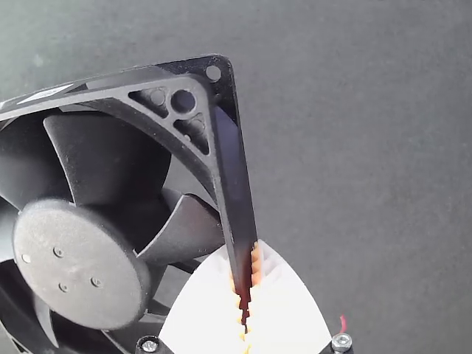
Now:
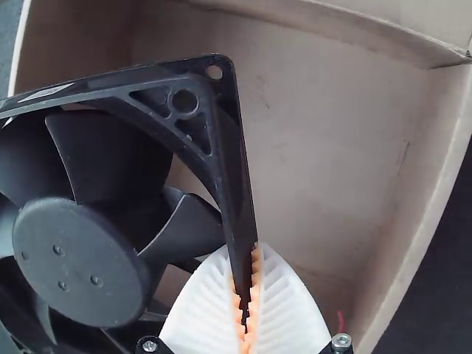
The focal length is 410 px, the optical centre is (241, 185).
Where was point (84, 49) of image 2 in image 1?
out of view
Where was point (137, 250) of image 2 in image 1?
moved
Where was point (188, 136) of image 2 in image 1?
moved
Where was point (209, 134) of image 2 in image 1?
moved
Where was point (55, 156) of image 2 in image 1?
moved
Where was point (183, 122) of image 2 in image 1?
moved
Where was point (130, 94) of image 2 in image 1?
moved
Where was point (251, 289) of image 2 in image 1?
moved
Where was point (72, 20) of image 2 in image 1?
out of view
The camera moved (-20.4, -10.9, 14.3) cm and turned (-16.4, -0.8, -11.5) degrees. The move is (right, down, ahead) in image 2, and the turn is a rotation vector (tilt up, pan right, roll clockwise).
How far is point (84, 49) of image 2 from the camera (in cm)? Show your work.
Same point in image 1: out of view, so can't triangulate
Depth by eye ≈ 17.9 cm
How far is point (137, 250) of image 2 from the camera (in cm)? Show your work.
Same point in image 1: it moved, so can't triangulate
Depth by eye ≈ 12.5 cm
